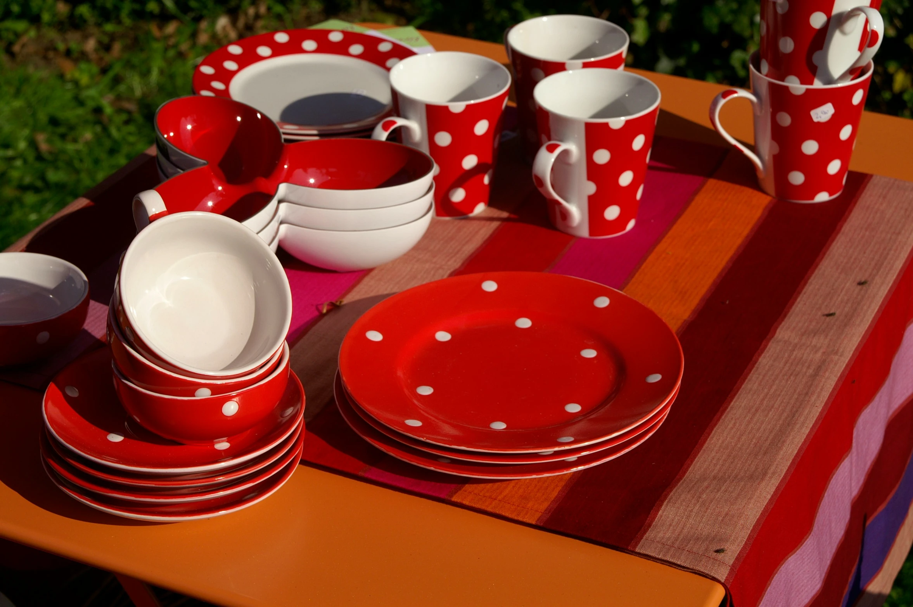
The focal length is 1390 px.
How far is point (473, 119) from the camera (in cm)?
123.7
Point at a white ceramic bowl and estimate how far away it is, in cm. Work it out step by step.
Position in the image: (204, 294)
Opposite edges: (133, 241), (277, 347)
Size in pixels = √((277 - 133)² + (347 - 241)²) = 179 px
Actual size ≈ 13.1 cm
Distance = focal length × actual size / size in pixels = 1390 × 13.1 / 179 = 101.7 cm
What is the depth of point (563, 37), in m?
1.424
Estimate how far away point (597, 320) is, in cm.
110.8
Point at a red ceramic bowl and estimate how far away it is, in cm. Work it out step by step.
Position in the image: (203, 408)
Opposite edges: (130, 414), (277, 401)
Size in pixels = √((277 - 130)² + (414 - 401)²) = 148 px
Actual size ≈ 10.4 cm
Distance = focal length × actual size / size in pixels = 1390 × 10.4 / 148 = 97.7 cm
